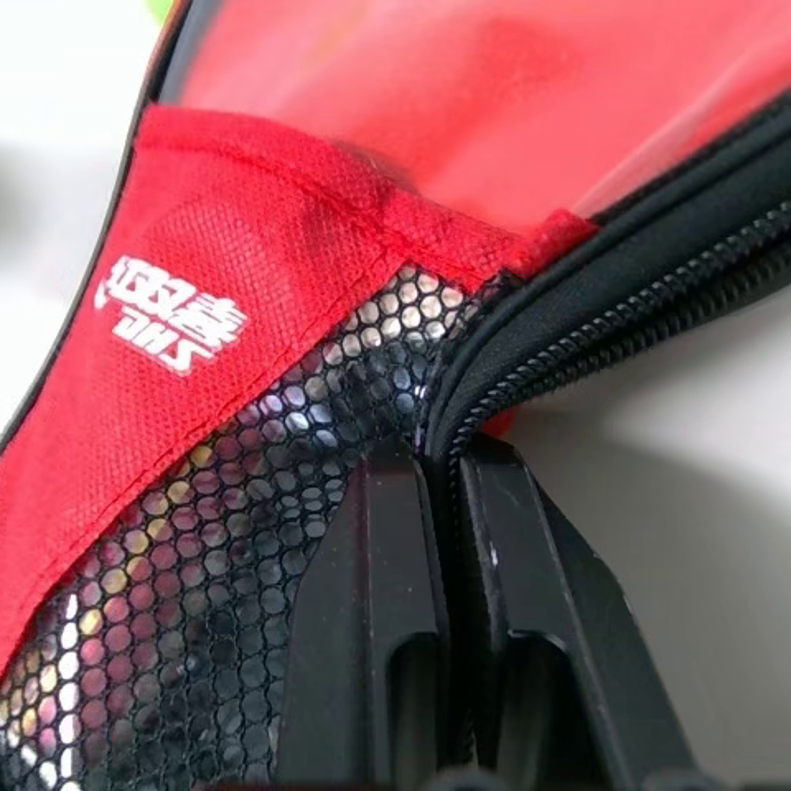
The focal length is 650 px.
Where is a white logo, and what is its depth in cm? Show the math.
Pixel: (175, 322)
Endpoints: (147, 353), (183, 280)
Apparent span = √((183 − 147)² + (353 − 280)²) = 81 px
True span ≈ 1.4 cm
Distance = focal length × true span / apparent span = 650 × 1.4 / 81 = 11.2 cm
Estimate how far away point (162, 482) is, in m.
0.10
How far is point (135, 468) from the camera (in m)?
0.10
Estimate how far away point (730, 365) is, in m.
0.09
